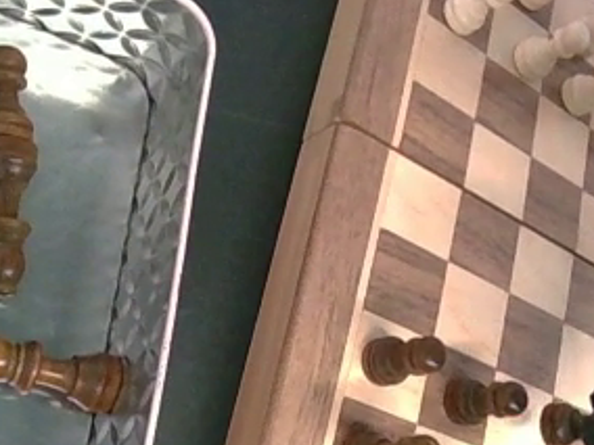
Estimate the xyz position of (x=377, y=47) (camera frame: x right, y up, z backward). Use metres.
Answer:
(0.028, 0.060, -0.295)

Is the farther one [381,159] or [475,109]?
[475,109]

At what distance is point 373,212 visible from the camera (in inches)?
10.90

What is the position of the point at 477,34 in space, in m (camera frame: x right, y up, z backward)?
(0.069, 0.071, -0.327)

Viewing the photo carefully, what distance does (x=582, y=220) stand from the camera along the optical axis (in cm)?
33.5

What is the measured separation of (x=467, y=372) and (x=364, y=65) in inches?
4.38

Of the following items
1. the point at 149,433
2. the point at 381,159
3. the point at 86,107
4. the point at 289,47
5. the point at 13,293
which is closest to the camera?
the point at 149,433

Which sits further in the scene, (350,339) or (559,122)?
(559,122)

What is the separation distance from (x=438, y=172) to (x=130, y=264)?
0.118m

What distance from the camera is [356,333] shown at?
0.261 meters

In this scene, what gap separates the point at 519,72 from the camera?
334 mm

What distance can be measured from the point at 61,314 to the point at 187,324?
0.135ft

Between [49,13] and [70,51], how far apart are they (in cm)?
1.5

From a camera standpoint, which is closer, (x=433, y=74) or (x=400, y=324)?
(x=400, y=324)

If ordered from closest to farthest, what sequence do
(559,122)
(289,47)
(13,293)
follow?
(13,293)
(289,47)
(559,122)

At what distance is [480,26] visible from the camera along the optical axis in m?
0.318

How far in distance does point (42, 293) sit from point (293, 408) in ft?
0.264

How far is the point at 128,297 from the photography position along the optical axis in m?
0.233

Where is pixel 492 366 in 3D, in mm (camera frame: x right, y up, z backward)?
(70, -52, -290)

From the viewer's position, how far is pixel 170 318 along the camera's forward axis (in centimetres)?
20.2

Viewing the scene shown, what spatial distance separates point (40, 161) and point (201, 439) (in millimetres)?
97

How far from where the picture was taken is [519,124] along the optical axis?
0.328 meters

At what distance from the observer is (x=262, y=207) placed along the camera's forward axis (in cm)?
28.4
